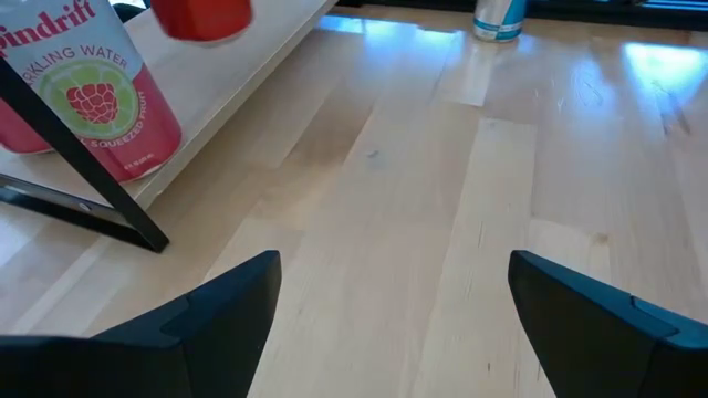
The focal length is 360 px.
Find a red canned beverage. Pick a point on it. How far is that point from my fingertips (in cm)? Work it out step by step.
Where the fingertips would meet: at (390, 265), depth ~ 11.0 cm
Red canned beverage: at (68, 48), depth ~ 15.5 cm
Ahead = object depth - fingertip depth = 15.5 - 11.0 = 4.5 cm
Right of the fingertips ~ -13.7 cm
Down from the fingertips ~ -8.7 cm
Total distance = sqrt(ahead**2 + right**2 + down**2) = sqrt(4.5**2 + (-13.7)**2 + (-8.7)**2) = 16.8 cm
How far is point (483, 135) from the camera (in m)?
0.292
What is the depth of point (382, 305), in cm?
20.6
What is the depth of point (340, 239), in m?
0.237
